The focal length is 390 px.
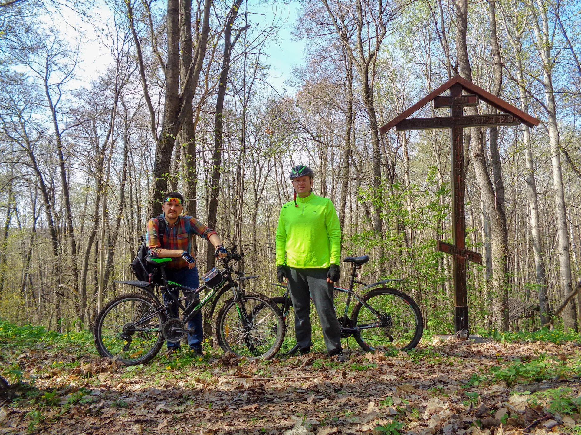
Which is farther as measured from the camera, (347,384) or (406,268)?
(406,268)

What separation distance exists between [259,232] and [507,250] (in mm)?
19865

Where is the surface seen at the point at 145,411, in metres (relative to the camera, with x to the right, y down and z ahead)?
(-1.14, 1.53, 3.11)

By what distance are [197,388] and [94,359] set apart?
1804 mm

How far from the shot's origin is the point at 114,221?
2402cm

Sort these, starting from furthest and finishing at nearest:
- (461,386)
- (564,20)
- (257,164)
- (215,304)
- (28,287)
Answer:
(28,287)
(257,164)
(564,20)
(215,304)
(461,386)

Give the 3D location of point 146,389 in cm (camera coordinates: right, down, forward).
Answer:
(-134, 161, 368)

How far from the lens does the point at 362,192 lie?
28.0 ft

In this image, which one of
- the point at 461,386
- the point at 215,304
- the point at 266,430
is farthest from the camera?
the point at 215,304

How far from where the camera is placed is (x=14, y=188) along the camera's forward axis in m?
19.5

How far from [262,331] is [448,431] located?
2.68 meters

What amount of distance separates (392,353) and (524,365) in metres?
1.45

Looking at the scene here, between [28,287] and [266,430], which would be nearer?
[266,430]

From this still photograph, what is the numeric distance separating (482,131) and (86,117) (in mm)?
17344

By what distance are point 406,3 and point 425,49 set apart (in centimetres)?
609

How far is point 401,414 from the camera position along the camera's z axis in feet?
8.95

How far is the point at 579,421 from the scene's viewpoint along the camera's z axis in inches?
86.8

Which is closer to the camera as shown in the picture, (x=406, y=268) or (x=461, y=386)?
(x=461, y=386)

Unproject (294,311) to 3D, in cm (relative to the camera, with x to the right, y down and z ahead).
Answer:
(5, 113, 469)

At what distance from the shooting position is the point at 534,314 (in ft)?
47.7

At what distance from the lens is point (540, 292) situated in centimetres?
1307

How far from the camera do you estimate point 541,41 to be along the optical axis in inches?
460

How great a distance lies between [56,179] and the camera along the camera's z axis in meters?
21.6
